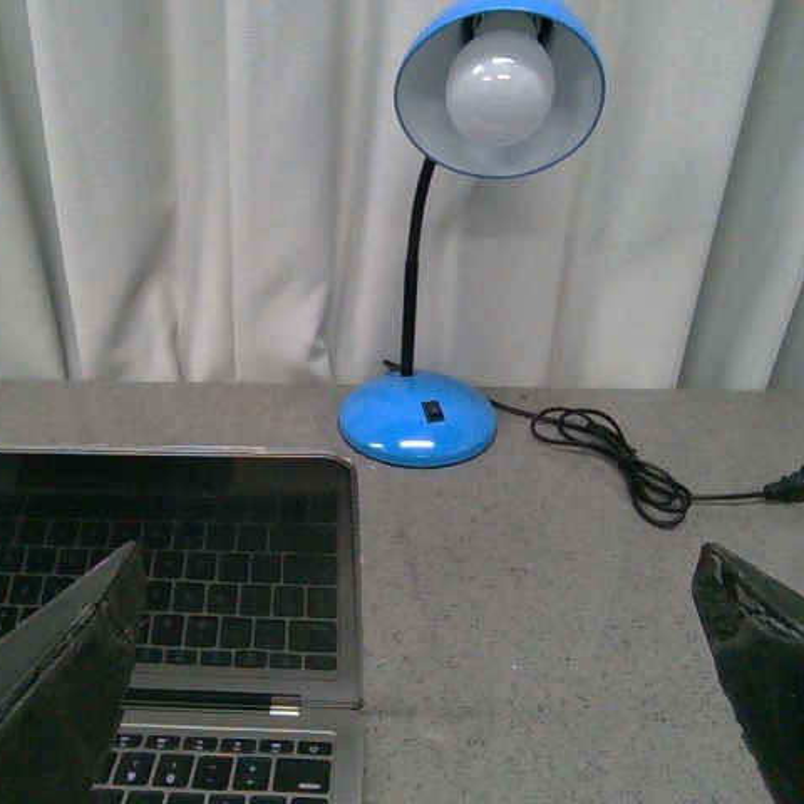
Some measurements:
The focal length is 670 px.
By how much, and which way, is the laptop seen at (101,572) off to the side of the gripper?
1.6 inches to the left to line up with the laptop seen at (101,572).
